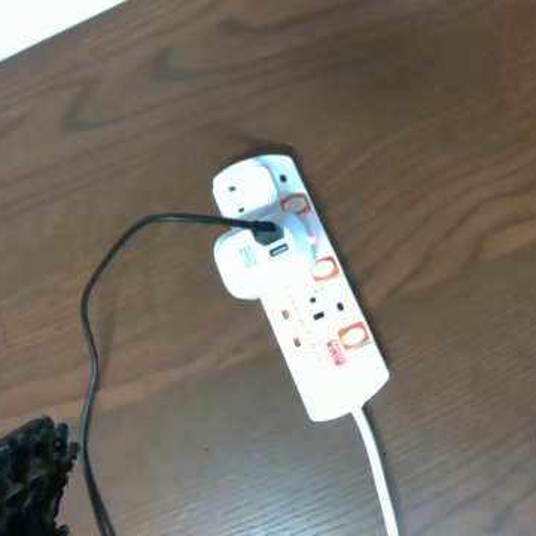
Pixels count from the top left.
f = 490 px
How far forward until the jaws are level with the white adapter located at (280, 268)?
approximately 23.2 centimeters
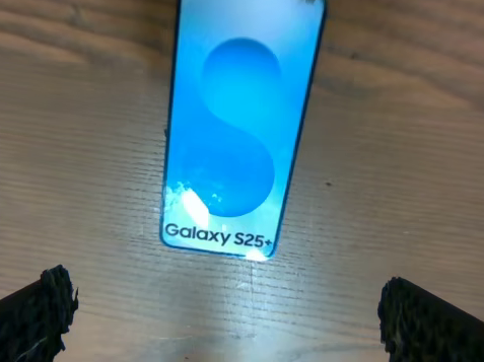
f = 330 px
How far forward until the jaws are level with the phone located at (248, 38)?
approximately 11.2 centimeters
